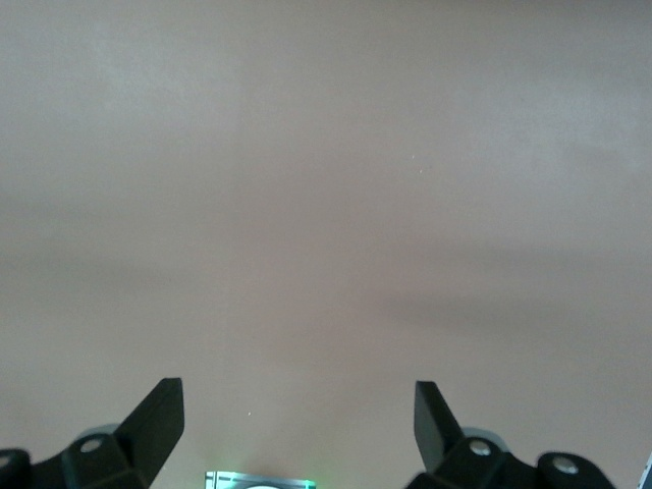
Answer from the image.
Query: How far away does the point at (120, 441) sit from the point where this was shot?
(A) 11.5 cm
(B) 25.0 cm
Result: A
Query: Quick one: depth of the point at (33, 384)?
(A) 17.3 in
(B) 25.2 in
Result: B
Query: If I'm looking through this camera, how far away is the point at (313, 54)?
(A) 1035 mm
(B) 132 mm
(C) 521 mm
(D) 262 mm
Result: C
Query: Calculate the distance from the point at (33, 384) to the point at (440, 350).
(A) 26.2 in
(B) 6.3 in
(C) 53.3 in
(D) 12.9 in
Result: A
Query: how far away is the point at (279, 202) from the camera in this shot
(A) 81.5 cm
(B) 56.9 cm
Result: B
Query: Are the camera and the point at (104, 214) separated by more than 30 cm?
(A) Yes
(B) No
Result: A
